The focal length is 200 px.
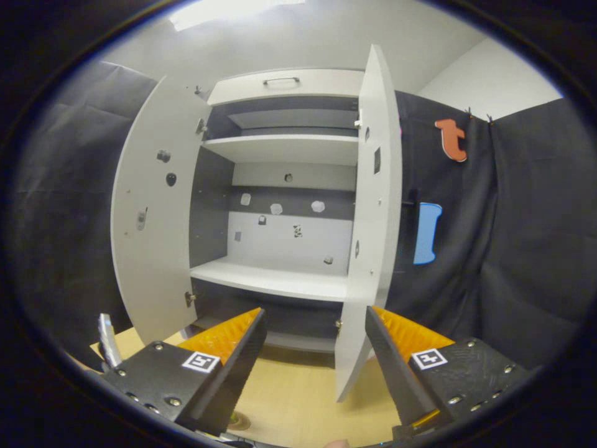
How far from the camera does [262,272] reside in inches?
25.25

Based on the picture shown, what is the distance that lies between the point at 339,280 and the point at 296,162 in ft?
1.621

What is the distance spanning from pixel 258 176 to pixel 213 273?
0.427 meters

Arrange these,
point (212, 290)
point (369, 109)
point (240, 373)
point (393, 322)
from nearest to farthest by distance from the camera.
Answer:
point (240, 373) < point (393, 322) < point (369, 109) < point (212, 290)

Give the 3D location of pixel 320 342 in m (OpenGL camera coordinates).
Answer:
(0.068, -0.464, -0.572)

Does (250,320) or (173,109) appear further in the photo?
(173,109)

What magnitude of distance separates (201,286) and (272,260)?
0.293 m

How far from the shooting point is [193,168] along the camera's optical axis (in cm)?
50.1

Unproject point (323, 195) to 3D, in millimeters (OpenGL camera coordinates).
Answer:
(87, 115, -700)

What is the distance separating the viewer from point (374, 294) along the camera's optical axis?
8.39 inches

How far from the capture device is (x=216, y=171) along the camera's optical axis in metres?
0.625

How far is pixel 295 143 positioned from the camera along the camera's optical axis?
1.635 ft

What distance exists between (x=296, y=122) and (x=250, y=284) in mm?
654

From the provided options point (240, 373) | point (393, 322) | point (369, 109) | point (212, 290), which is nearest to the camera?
point (240, 373)

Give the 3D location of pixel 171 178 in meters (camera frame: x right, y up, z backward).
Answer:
(-0.325, 0.132, -0.419)

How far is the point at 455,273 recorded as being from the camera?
75.2 cm

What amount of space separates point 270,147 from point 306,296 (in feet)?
1.604

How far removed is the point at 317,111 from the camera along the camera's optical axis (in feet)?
1.850

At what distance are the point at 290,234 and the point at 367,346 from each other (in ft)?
1.824

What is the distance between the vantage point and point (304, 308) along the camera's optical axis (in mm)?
779

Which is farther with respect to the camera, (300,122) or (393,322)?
(300,122)

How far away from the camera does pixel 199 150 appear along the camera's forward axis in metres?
0.515

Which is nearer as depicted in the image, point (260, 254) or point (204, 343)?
point (204, 343)
